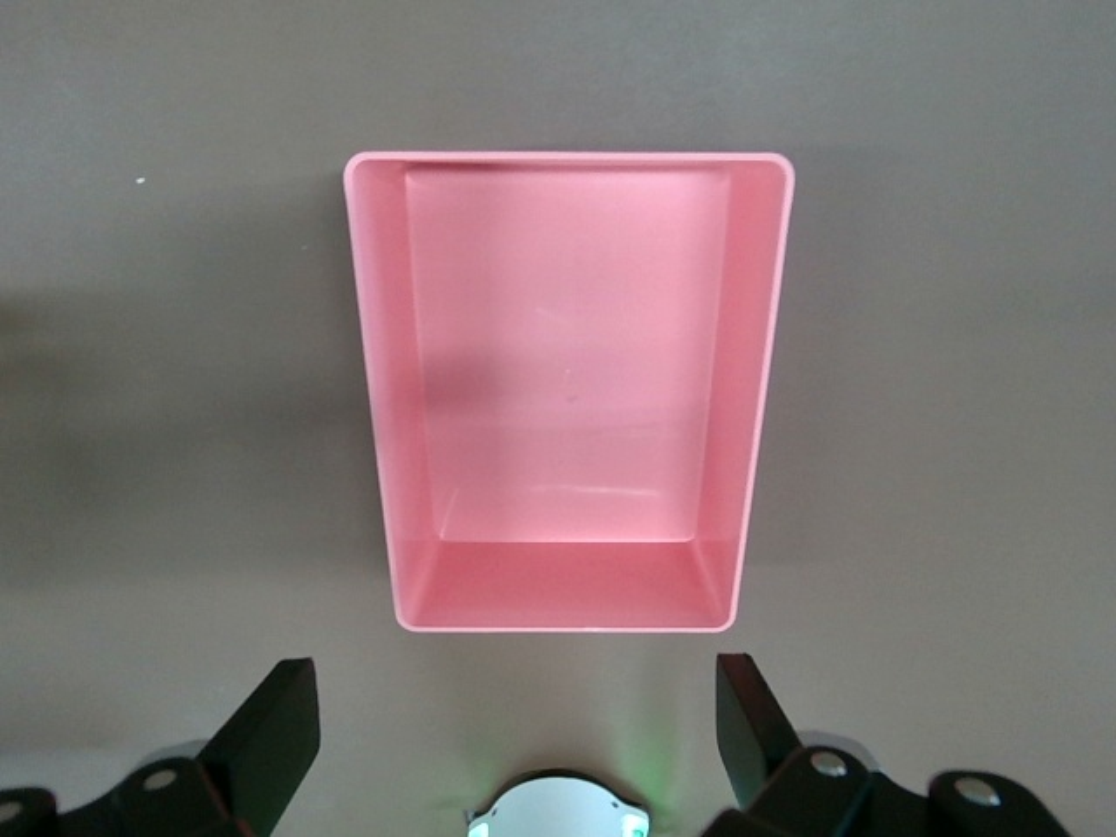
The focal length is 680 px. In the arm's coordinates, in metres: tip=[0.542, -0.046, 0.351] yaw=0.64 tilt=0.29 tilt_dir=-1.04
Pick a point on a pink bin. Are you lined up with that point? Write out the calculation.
Pink bin: at (569, 394)
Where the gripper would land: (555, 312)
Offset right in the image ≈ 0.009 m
Offset up in the image ≈ -0.064 m
Image right, in the arm's axes = (cos(yaw), sin(yaw)) = (cos(0.64), sin(0.64)) = (0.802, 0.597)
Image up, in the arm's axes = (-sin(yaw), cos(yaw)) = (-0.597, 0.802)
Move = offset right · image right + offset up · image up = 0.009 · (0.802, 0.597) + (-0.064) · (-0.597, 0.802) = (0.045, -0.046) m
New position = tip + move = (0.542, -0.046) + (0.045, -0.046) = (0.587, -0.092) m
Length of the move = √(0.045² + (-0.046)²) = 0.064 m
Lined up (within 0.02 m)? 0.064 ≥ 0.02, so no
